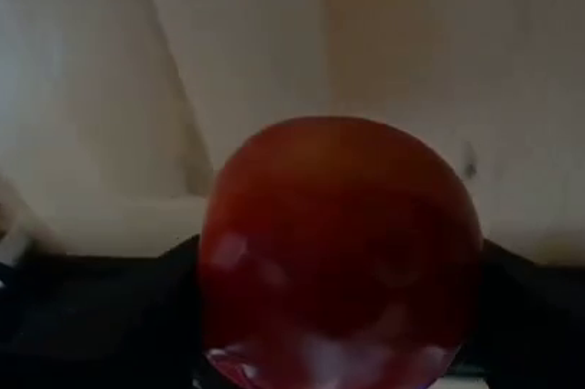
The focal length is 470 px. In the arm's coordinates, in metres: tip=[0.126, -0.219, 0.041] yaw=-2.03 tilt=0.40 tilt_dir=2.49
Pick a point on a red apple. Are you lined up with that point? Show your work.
Red apple: at (336, 255)
Going straight down, the gripper lands at: (340, 261)
Error right in the image ~ -0.003 m
Error up in the image ~ 0.028 m
Image right, in the arm's axes = (cos(yaw), sin(yaw)) = (cos(-2.03), sin(-2.03)) = (-0.443, -0.896)
Image up, in the arm's axes = (-sin(yaw), cos(yaw)) = (0.896, -0.443)
Move = error right * image right + error up * image up = -0.003 * (-0.443, -0.896) + 0.028 * (0.896, -0.443) = (0.026, -0.010) m
Goal = tip + move = (0.126, -0.219) + (0.026, -0.010) = (0.152, -0.229) m
Length of the move = sqrt(0.026**2 + (-0.010)**2) = 0.028 m
Lined up (within 0.02 m)? 0.028 >= 0.02, so no
